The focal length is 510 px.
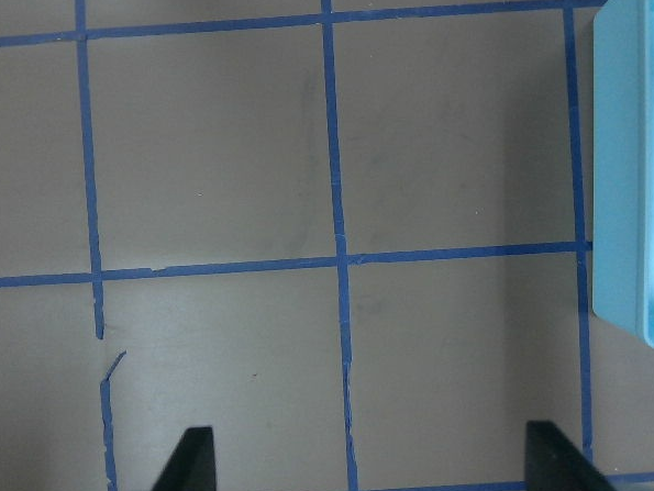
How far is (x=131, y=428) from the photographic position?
52.0cm

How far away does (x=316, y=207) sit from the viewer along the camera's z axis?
511 millimetres

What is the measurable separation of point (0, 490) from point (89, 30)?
479 mm

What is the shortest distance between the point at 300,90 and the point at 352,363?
277 millimetres

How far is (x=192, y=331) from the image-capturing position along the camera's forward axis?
51.6cm

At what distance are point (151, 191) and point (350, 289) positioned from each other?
22.2cm

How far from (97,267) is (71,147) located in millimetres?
122

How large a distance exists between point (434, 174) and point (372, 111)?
0.288ft

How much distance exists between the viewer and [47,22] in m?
0.508

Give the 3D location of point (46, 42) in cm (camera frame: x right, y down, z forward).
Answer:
(-27.9, -20.2, 50.9)

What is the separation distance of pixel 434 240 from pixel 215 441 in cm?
30.1

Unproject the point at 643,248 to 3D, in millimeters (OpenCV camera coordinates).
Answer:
(256, 3, 411)

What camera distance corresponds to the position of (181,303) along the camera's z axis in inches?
20.30

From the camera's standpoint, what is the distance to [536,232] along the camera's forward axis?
50.9 cm

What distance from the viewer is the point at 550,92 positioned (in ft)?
1.658

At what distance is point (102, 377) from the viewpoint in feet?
1.703

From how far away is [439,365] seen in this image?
0.514m

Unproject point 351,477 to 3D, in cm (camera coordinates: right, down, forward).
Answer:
(2.5, 23.6, 51.8)
